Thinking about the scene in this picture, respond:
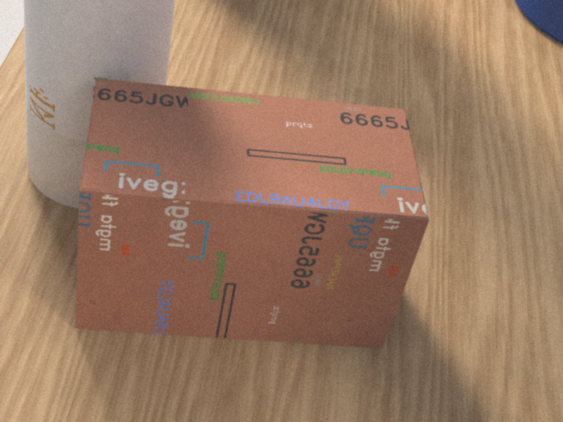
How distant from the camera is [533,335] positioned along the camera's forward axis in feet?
1.425

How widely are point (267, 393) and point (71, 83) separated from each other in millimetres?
145

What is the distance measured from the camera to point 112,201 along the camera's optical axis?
350mm

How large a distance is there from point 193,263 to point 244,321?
0.128 feet

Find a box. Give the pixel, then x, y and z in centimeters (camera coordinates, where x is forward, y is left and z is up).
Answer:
[245,216], at (35.7, 1.3, -0.2)

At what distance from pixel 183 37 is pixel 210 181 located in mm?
215

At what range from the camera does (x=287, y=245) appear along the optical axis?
36.9cm

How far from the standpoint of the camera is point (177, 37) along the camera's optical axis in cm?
55.3

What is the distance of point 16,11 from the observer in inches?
70.32

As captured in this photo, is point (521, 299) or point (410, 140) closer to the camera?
point (410, 140)

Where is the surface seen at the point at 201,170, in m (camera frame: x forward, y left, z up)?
(0.362, 0.029, 0.015)

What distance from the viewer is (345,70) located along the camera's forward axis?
55.6cm

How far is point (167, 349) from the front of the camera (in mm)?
397

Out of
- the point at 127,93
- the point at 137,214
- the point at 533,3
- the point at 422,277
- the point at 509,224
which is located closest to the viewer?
the point at 137,214

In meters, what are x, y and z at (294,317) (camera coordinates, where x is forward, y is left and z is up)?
(0.398, -0.005, -0.042)

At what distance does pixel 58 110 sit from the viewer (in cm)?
41.1

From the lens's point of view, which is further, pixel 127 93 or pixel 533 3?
pixel 533 3

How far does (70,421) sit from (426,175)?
8.78 inches
